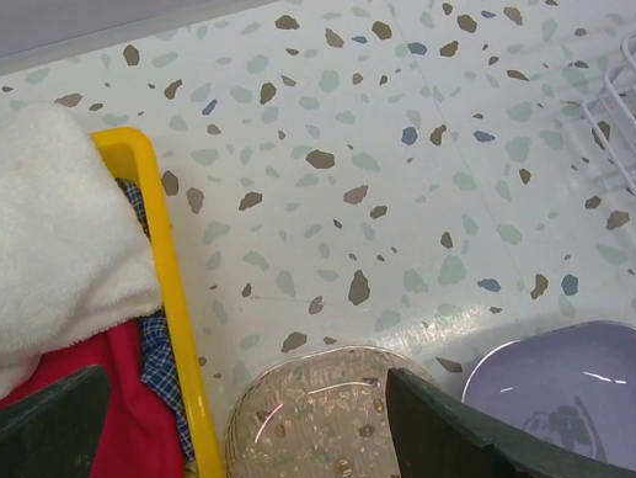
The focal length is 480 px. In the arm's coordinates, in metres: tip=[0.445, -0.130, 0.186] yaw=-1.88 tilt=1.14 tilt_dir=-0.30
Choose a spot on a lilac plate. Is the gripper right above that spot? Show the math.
Lilac plate: pixel (577, 387)
Where the gripper would land: (261, 413)
Error right in the image ≈ 0.207 m
Error up in the image ≈ 0.015 m
Image right, in the arm's axes = (cos(yaw), sin(yaw)) = (cos(-1.88), sin(-1.88)) = (-0.304, -0.953)
Image up, in the arm's axes = (-sin(yaw), cos(yaw)) = (0.953, -0.304)
Move = error right × image right + error up × image up = 0.207 × (-0.304, -0.953) + 0.015 × (0.953, -0.304) = (-0.049, -0.202) m
New position = tip + move = (0.445, -0.130) + (-0.049, -0.202) = (0.396, -0.332) m
Length of the move = √((-0.049)² + (-0.202)²) = 0.208 m
Lined up (within 0.02 m)? 0.208 ≥ 0.02, so no
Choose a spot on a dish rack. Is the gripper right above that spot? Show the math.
Dish rack: pixel (621, 113)
Where the gripper would land: (261, 413)
Error right in the image ≈ 0.280 m
Error up in the image ≈ 0.225 m
Image right, in the arm's axes = (cos(yaw), sin(yaw)) = (cos(-1.88), sin(-1.88)) = (-0.304, -0.953)
Image up, in the arm's axes = (-sin(yaw), cos(yaw)) = (0.953, -0.304)
Move = error right × image right + error up × image up = 0.280 × (-0.304, -0.953) + 0.225 × (0.953, -0.304) = (0.129, -0.335) m
New position = tip + move = (0.445, -0.130) + (0.129, -0.335) = (0.574, -0.465) m
Length of the move = √(0.129² + (-0.335)²) = 0.359 m
Lined up (within 0.02 m)? 0.359 ≥ 0.02, so no
